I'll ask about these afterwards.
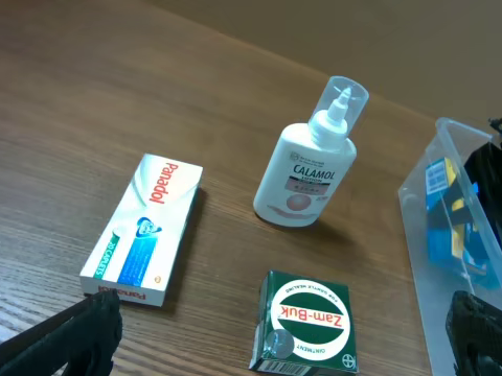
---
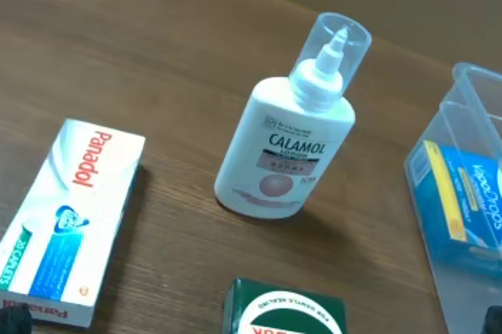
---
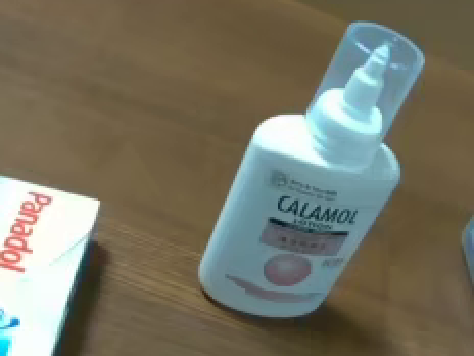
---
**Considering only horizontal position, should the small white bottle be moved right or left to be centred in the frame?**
Left

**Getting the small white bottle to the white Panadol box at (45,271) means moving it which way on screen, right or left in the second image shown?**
Left

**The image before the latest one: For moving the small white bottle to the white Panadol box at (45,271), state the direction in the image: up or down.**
Down

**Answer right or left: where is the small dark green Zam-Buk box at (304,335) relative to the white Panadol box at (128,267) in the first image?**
Right

